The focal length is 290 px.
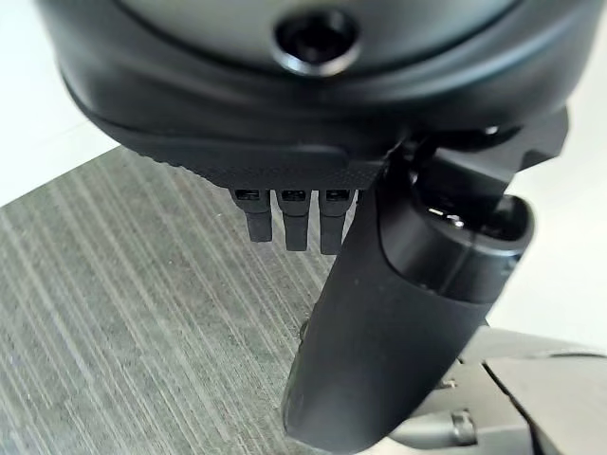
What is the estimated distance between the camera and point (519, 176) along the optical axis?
367mm

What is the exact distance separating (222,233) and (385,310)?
0.56 m

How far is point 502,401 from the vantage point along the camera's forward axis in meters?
0.08

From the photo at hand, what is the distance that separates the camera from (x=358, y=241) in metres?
0.07

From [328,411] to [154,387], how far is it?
0.58m

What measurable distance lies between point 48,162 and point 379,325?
706mm

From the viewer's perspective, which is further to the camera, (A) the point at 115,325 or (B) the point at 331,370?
(A) the point at 115,325

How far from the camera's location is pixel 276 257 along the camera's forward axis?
591mm

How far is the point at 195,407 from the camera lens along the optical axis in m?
0.53

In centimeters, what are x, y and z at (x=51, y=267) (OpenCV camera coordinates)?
(-50.3, 5.8, 54.1)

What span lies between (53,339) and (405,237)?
70.9 cm

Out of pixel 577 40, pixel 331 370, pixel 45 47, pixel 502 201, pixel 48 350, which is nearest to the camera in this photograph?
pixel 577 40

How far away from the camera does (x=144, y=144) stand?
0.198 feet

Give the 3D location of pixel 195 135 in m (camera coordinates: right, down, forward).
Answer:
(-0.024, -0.020, 0.057)

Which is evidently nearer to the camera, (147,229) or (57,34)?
(57,34)

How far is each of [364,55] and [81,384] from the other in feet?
2.32

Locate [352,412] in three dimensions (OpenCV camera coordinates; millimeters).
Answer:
(11, 53, 87)

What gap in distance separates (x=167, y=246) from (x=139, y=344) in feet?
0.62

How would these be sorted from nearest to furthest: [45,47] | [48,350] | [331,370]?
[331,370] → [45,47] → [48,350]

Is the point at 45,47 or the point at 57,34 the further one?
the point at 45,47

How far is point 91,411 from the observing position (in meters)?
0.51

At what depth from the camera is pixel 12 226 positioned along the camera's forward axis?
0.54 metres

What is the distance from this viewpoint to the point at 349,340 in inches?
3.02
